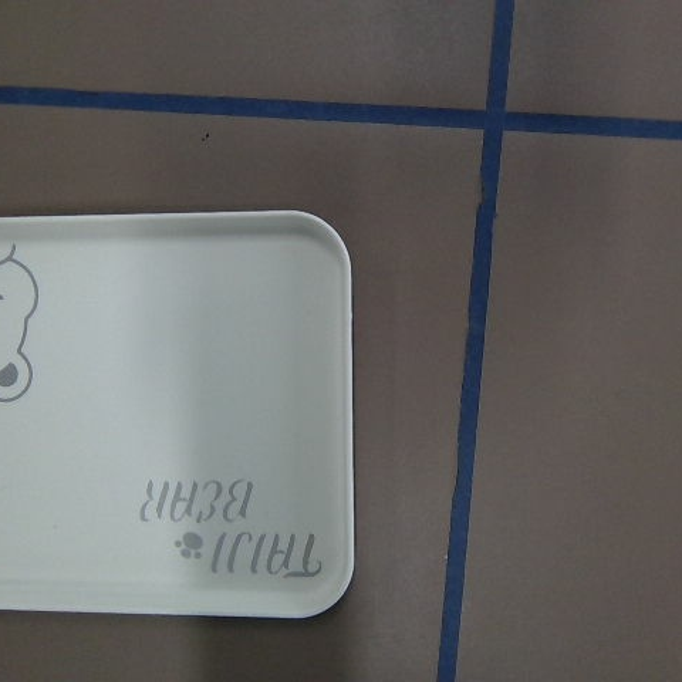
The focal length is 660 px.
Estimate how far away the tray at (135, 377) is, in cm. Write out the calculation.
Real span ≈ 22.4 cm
Edges: (134, 215), (134, 611)
Apparent span = 611 − 215 = 396 px
Depth = focal length × real span / apparent span = 660 × 22.4 / 396 = 37.3 cm
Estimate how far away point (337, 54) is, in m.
0.36
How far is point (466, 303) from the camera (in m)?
0.36
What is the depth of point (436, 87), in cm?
35.9
